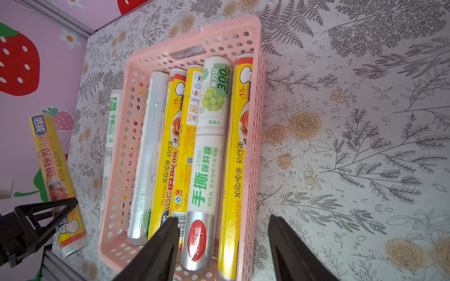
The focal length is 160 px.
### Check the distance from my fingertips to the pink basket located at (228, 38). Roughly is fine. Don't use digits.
Twenty-two centimetres.

